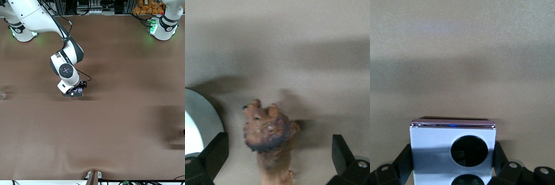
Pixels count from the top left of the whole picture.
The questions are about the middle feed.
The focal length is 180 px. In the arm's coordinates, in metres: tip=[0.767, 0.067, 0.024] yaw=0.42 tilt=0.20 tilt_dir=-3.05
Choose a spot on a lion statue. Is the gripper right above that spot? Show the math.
Lion statue: pixel (268, 131)
Spot straight below the gripper: (280, 144)
Error right in the image ≈ 0.005 m (measured in the arm's xy plane; from this camera angle, the point appears left of the landing spot)
Error up in the image ≈ 0.028 m
Image right, in the arm's axes = (cos(yaw), sin(yaw)) = (cos(0.42), sin(0.42)) = (0.913, 0.408)
Image up, in the arm's axes = (-sin(yaw), cos(yaw)) = (-0.408, 0.913)
Move = error right × image right + error up × image up = 0.005 × (0.913, 0.408) + 0.028 × (-0.408, 0.913) = (-0.007, 0.028) m
Target = tip + move = (0.767, 0.067) + (-0.007, 0.028) = (0.760, 0.095) m
Distance to move = √((-0.007)² + 0.028²) = 0.029 m
Lined up (within 0.02 m)? 0.029 ≥ 0.02, so no
